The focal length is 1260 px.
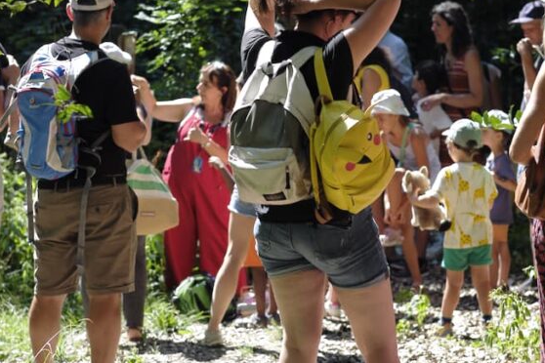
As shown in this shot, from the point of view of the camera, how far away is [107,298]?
19.6 ft

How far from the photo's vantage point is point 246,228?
7.73 m

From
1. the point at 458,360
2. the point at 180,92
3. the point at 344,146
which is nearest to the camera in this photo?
the point at 344,146

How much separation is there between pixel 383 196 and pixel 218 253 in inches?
56.9

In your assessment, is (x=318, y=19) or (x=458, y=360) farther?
(x=458, y=360)

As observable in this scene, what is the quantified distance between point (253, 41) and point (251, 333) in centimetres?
410

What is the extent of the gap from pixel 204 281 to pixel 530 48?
3037 millimetres

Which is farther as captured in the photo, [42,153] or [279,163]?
[42,153]

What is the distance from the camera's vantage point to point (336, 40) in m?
4.40

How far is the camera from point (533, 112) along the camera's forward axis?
15.5 ft

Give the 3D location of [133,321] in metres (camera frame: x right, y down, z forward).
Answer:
(-0.90, 0.91, 8.16)

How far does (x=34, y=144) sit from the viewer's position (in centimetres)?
576

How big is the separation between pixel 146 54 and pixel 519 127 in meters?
8.62

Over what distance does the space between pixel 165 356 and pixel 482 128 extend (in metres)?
2.65

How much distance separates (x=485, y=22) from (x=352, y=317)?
32.7 ft

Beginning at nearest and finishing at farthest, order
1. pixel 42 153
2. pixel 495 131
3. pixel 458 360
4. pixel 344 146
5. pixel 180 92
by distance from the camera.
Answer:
1. pixel 344 146
2. pixel 42 153
3. pixel 458 360
4. pixel 495 131
5. pixel 180 92

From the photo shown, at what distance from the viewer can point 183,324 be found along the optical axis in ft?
28.5

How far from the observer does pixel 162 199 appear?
287 inches

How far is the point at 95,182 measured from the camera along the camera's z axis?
19.3 ft

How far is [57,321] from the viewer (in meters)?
6.11

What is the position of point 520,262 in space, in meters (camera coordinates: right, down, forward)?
(2.19, 0.72, 11.11)

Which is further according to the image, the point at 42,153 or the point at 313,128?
the point at 42,153

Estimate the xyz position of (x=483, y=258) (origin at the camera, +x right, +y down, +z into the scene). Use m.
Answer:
(1.39, 0.50, 8.25)
